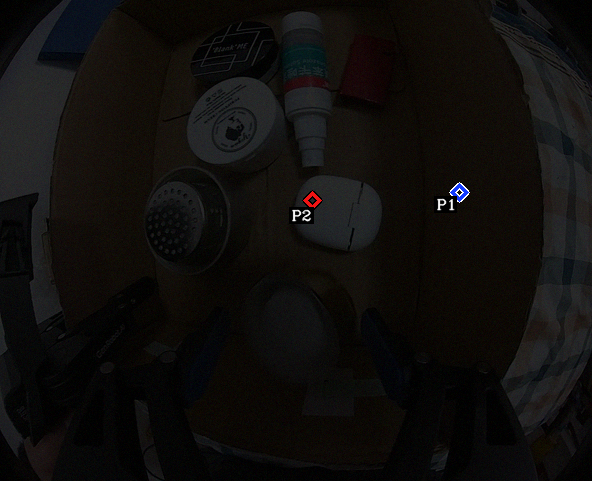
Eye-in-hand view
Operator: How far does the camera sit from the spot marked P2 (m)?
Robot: 0.140 metres
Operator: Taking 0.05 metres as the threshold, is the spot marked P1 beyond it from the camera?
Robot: Yes
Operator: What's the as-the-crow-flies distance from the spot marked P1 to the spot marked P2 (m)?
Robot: 0.088 metres
